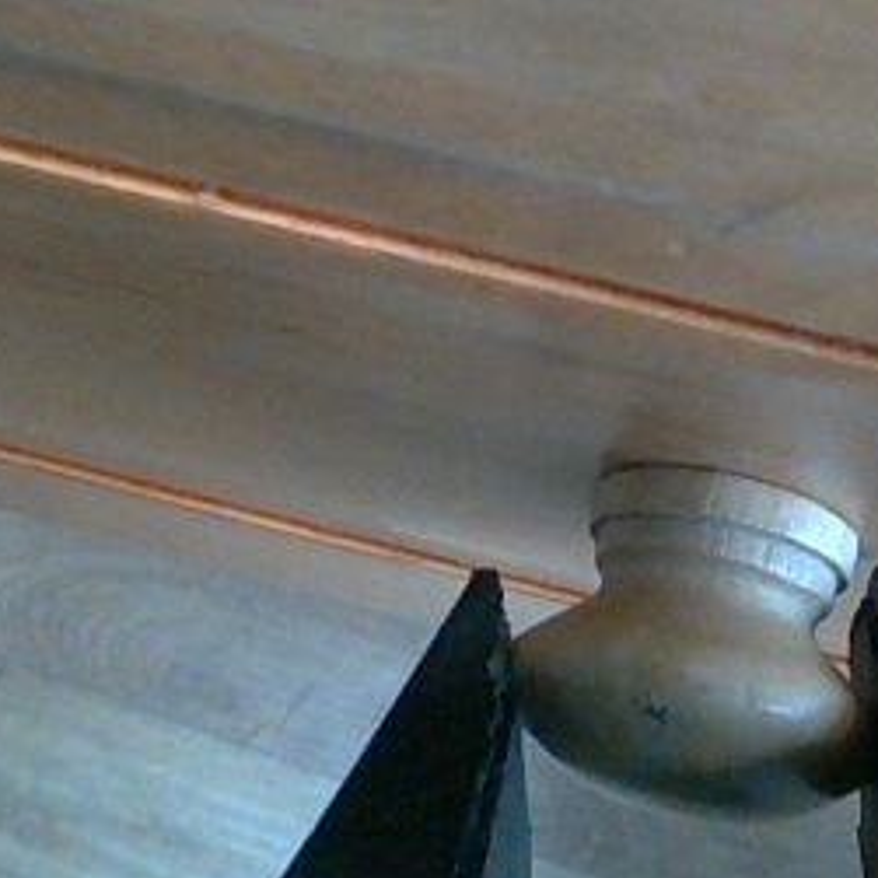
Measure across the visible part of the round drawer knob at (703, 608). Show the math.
Physical span ≈ 2.1 cm
Edges: (703, 466), (703, 813)
Span in the image = 813 - 466 = 347 px
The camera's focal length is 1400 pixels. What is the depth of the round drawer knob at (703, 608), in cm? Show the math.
Distance from the camera = focal length * physical span / span in the image = 1400 * 2.1 / 347 = 8.5 cm
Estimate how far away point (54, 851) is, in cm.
39.1
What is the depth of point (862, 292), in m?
0.07
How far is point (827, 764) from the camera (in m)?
0.09
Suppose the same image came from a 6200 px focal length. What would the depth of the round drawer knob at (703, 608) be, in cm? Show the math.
Distance from the camera = focal length * physical span / span in the image = 6200 * 2.1 / 347 = 37.5 cm
